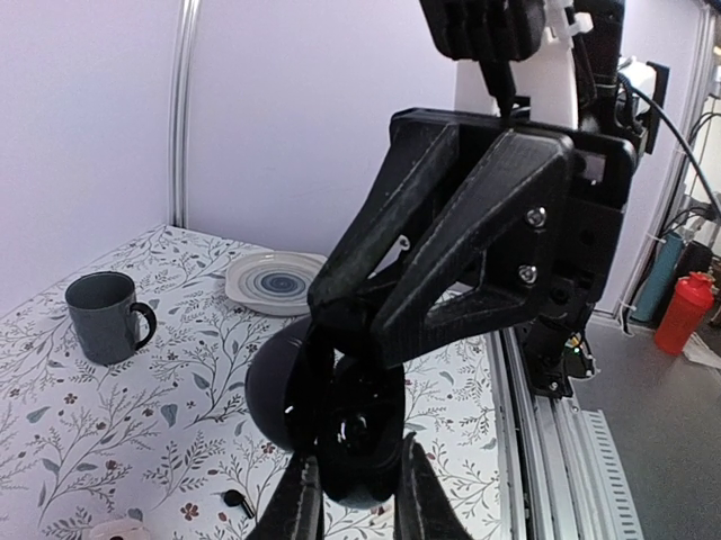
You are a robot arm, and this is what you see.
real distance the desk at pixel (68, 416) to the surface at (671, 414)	824 millimetres
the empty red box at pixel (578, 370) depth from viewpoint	empty red box not visible
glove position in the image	no glove in this image
